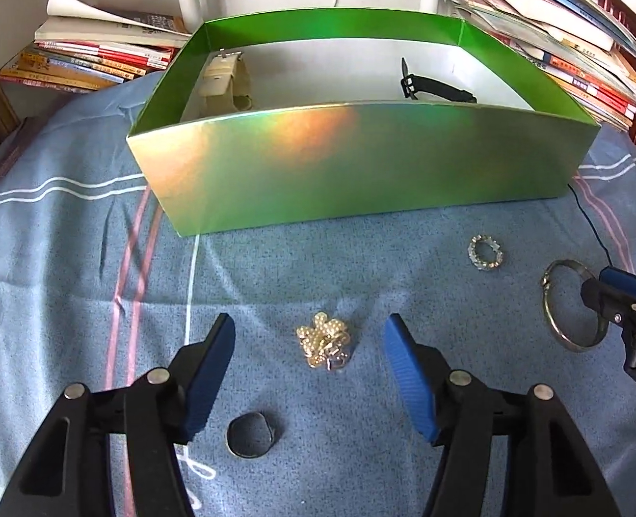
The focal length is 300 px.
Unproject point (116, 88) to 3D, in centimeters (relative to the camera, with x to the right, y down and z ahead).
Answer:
(-25.8, -21.5, 27.6)

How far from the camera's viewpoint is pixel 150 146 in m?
0.106

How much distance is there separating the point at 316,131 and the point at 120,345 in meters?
0.141

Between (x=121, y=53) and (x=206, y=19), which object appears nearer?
(x=121, y=53)

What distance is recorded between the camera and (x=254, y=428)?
0.111 metres

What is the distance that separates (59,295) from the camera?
137mm

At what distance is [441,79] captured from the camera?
278 millimetres

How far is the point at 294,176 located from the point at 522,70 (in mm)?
224

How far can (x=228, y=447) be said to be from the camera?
10.5 cm

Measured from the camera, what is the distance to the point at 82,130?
239mm

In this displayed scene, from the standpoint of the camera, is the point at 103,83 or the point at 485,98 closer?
the point at 485,98

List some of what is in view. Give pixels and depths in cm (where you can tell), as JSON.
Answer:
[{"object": "dark ring", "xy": [251, 433]}, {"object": "green box", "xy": [356, 165], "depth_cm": 13.4}, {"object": "blue cloth", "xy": [62, 283], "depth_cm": 14.2}]

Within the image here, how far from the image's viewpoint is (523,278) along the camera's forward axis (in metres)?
0.146

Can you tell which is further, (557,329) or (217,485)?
(557,329)

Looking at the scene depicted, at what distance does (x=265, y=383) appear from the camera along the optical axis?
0.123 meters

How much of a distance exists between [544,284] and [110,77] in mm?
490

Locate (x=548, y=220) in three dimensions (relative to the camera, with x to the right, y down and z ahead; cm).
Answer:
(16.5, -2.4, 16.8)

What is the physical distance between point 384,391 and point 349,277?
59 mm
